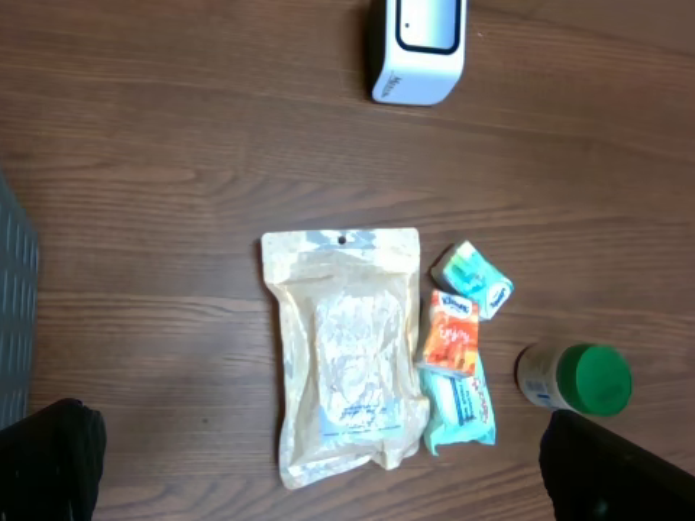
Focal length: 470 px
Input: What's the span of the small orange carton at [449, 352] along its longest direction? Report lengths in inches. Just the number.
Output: 2.9
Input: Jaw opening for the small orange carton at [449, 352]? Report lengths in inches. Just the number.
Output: 1.9
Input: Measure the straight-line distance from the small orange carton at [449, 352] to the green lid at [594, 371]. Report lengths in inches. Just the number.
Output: 5.3
